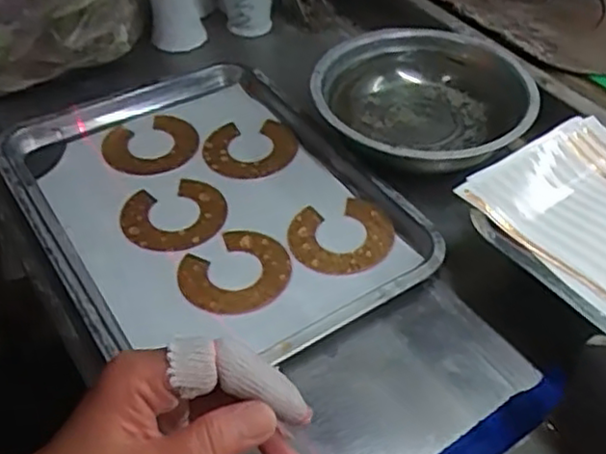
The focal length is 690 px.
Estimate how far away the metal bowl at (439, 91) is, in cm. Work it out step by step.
Edges: (313, 99), (541, 99)
Actual size ≈ 21.8 cm
Size in pixels = 541 − 313 = 228 px
Depth = focal length × actual size / size in pixels = 690 × 21.8 / 228 = 66.0 cm
